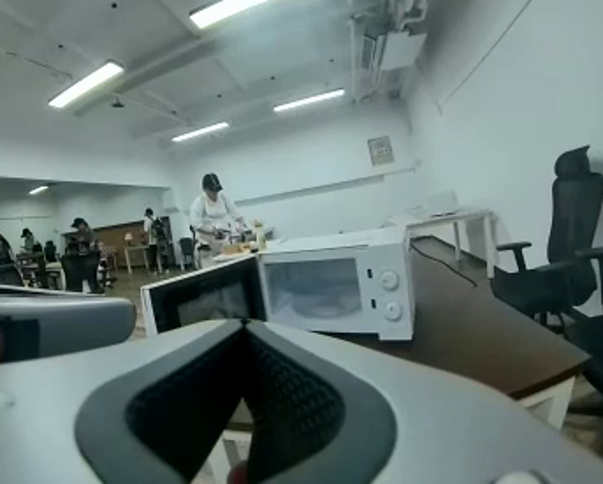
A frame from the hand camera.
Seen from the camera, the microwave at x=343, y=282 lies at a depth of three feet.
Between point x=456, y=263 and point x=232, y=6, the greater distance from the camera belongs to point x=456, y=263.
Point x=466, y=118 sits nine feet from the camera.
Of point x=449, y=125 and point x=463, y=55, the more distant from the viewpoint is point x=449, y=125.
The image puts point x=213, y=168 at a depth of nineteen feet.
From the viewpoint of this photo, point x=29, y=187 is fifteen feet away.
